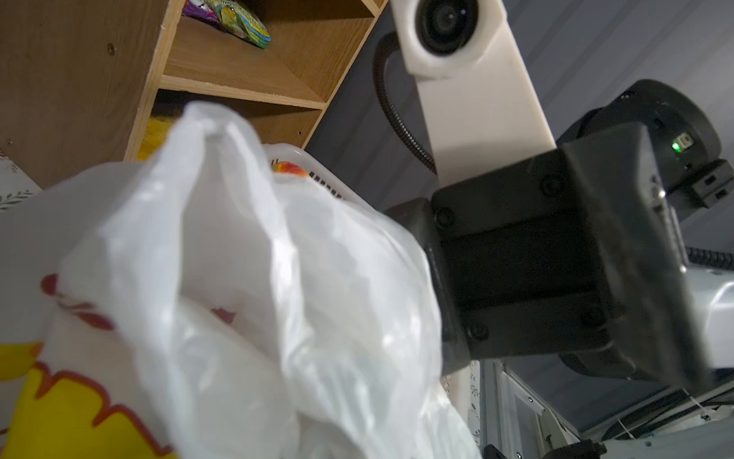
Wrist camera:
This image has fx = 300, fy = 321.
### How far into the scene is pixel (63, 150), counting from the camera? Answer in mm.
From the viewpoint of this photo, pixel (63, 150) is 285 mm away.

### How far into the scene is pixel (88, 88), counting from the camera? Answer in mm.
From the viewpoint of this photo, pixel (88, 88) is 256 mm away.

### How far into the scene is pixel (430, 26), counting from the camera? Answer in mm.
From the viewpoint of this photo, pixel (430, 26) is 109 mm away.

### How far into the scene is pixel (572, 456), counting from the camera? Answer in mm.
From the viewpoint of this photo, pixel (572, 456) is 300 mm away.

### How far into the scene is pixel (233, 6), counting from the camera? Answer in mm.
From the viewpoint of this photo, pixel (233, 6) is 418 mm away.

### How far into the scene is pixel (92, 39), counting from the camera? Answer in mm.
From the viewpoint of this photo, pixel (92, 39) is 241 mm away.

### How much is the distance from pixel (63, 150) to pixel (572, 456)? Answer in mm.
The distance separating pixel (63, 150) and pixel (572, 456) is roughly 564 mm.

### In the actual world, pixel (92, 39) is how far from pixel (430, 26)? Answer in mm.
The direct distance between pixel (92, 39) and pixel (430, 26) works out to 276 mm.

